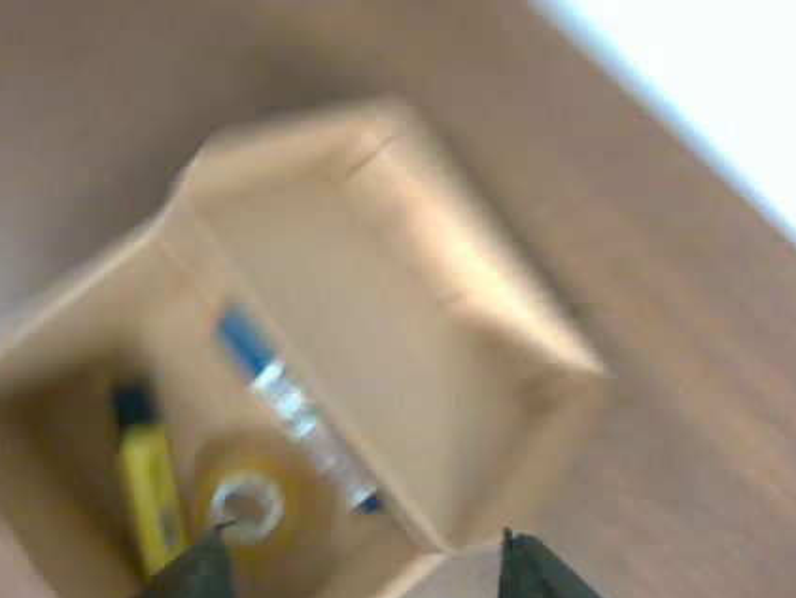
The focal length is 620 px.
Which way should I jog the tool to line it up with the yellow highlighter, left or right?
left
Which direction and how far sideways to align the fingertips with the box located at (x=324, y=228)? Use centimeters. No need to be exact.
3cm to the left
What distance is the box from the camera at? Use centimeters. No need to be exact.
33cm
Along the tool's pointing axis, how far past the tip is the yellow highlighter? Use centimeters. No need to be exact.
20cm
